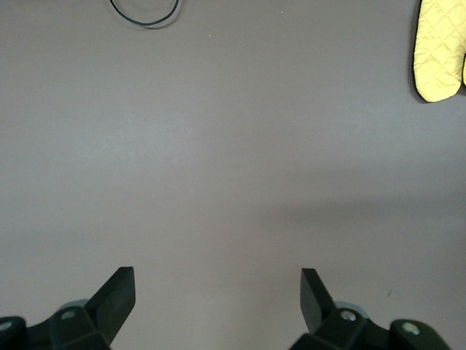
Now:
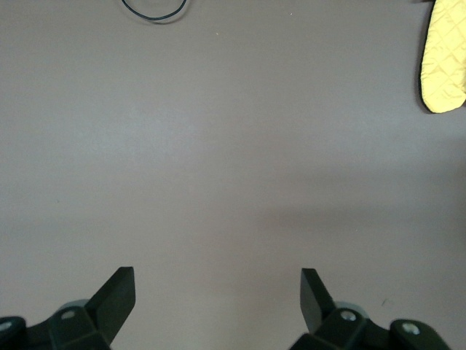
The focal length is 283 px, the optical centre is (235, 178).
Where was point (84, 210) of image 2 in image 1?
[88, 216]
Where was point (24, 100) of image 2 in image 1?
[23, 111]
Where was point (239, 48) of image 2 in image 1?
[232, 48]
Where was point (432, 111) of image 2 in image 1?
[426, 101]
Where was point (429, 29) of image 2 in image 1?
[420, 19]
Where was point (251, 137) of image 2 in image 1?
[248, 135]
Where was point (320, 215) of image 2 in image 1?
[321, 209]
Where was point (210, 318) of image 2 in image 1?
[217, 317]
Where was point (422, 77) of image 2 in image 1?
[415, 67]
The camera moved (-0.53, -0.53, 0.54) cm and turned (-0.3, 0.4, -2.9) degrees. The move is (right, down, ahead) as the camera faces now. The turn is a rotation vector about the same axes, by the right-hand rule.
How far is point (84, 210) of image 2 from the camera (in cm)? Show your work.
Same point in image 1: (88, 216)
Lens distortion: small
Without the rotation = (88, 216) rotated by (0.3, -0.4, 2.9) degrees = (84, 207)
Shift in y = 207 - 210 = -3 px, too small to triangulate
Depth ≈ 60.5 cm
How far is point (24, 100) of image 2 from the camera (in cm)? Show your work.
Same point in image 1: (23, 111)
Lens distortion: small
Without the rotation = (23, 111) rotated by (0.3, -0.4, 2.9) degrees = (23, 98)
Shift in y = 98 - 100 = -2 px, too small to triangulate
Depth ≈ 58.3 cm
